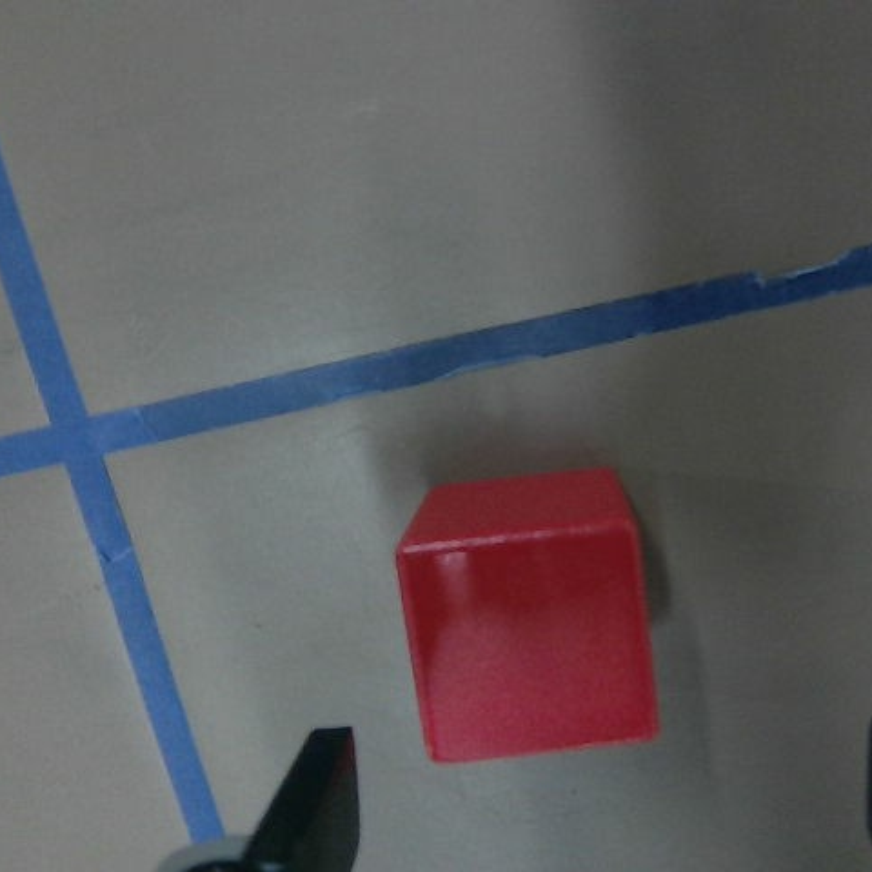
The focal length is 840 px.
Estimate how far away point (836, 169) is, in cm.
19.9
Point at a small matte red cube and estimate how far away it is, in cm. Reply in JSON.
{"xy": [522, 582], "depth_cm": 16.9}
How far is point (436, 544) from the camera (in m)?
0.169
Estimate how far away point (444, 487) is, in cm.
21.0
